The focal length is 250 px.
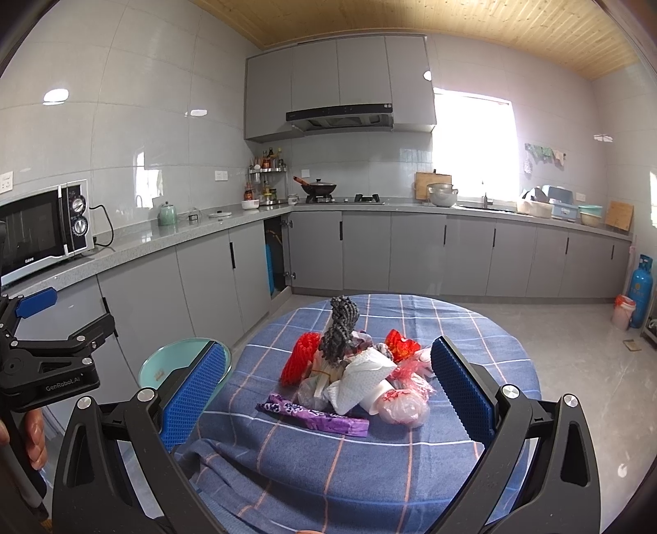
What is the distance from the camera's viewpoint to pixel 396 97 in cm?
171.1

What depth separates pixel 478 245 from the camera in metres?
1.710

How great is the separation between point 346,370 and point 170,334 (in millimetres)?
892

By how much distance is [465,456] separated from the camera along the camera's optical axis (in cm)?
21.5

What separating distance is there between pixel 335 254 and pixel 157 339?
1484 mm

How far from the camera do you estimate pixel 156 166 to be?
1264 millimetres

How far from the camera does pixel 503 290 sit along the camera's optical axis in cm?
175.5

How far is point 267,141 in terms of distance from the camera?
2382mm

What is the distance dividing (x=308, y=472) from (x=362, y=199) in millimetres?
2042

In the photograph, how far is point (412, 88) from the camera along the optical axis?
1645 millimetres

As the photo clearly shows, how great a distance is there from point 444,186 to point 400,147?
665 millimetres

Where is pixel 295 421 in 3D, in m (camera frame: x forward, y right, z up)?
(0.302, -0.042, -0.209)

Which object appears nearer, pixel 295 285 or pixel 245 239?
pixel 245 239

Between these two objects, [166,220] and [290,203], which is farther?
[290,203]

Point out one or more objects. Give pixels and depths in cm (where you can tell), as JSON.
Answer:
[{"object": "purple wrapper", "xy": [316, 417], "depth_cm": 29.3}, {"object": "dark braided rope", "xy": [341, 329]}, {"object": "blue gas cylinder", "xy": [641, 290]}, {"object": "blue checked cloth", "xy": [411, 473], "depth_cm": 21.2}]

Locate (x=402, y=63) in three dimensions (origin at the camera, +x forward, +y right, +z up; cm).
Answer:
(158.2, 66.9, 178.7)

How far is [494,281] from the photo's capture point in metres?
1.758

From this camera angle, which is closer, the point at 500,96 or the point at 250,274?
the point at 250,274
